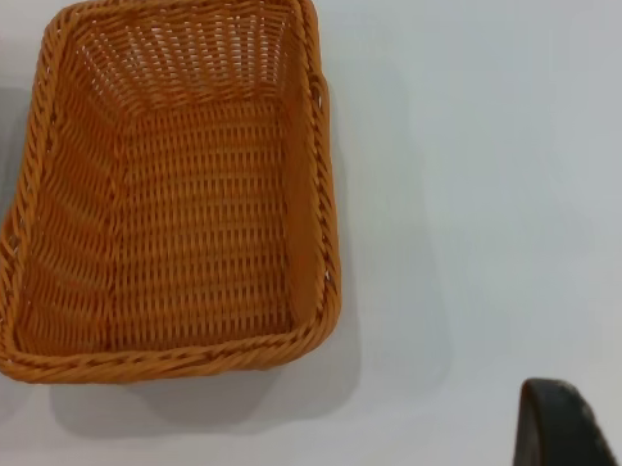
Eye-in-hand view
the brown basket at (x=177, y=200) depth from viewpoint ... 0.567 meters.
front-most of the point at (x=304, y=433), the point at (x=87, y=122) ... The point at (x=304, y=433).
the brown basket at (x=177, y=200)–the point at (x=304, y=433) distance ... 0.195 meters.
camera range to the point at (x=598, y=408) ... 0.464 meters.
